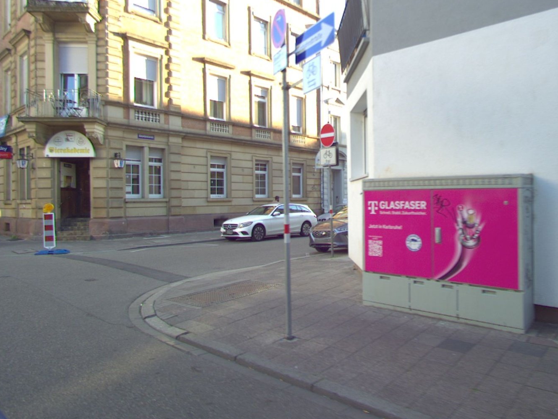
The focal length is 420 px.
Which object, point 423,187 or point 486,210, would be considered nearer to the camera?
point 486,210

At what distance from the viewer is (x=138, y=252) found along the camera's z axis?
14.0 meters

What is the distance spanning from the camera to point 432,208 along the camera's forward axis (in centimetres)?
485

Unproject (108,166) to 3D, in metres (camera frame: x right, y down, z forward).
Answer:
(-6.63, -1.65, 16.94)

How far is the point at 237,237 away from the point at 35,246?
23.3ft

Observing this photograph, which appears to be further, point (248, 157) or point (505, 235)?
point (248, 157)

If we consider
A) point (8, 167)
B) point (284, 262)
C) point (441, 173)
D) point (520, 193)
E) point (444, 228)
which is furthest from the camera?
point (8, 167)

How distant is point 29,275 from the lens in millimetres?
9299

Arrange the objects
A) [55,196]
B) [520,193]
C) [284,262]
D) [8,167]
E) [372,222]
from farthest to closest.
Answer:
1. [8,167]
2. [55,196]
3. [284,262]
4. [372,222]
5. [520,193]

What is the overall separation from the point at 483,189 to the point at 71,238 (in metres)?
15.9

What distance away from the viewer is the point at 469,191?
4.54 metres

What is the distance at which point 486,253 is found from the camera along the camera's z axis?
14.4 ft

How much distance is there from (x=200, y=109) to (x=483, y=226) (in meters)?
17.3

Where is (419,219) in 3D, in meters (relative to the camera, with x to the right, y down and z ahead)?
(1.70, 0.11, 4.95)

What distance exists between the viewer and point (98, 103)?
16.7 meters

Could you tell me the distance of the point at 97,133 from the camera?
54.1ft

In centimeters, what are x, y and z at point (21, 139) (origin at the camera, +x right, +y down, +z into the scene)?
(-1077, -287, 1842)

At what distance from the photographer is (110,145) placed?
1696 cm

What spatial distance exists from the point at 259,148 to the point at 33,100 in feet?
33.6

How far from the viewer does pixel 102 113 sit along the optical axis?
55.5 feet

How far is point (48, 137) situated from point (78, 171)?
207 cm

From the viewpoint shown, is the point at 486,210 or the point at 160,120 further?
the point at 160,120

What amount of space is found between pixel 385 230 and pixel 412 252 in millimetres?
445
